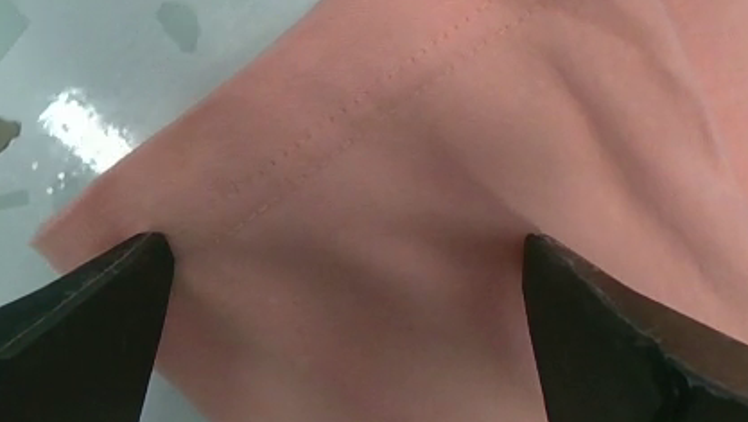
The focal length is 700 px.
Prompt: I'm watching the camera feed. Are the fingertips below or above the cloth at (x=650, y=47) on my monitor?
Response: In the picture, the fingertips are below the cloth at (x=650, y=47).

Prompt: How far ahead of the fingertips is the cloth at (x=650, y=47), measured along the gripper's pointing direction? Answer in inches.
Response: Along the tool axis, the cloth at (x=650, y=47) sits beyond the tool tip by 1.3 in.

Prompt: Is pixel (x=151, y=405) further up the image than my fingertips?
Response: No.

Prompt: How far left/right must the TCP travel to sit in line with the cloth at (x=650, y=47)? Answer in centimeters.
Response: The sideways correction needed to align the end effector with the cloth at (x=650, y=47) is 6.7 cm to the right.

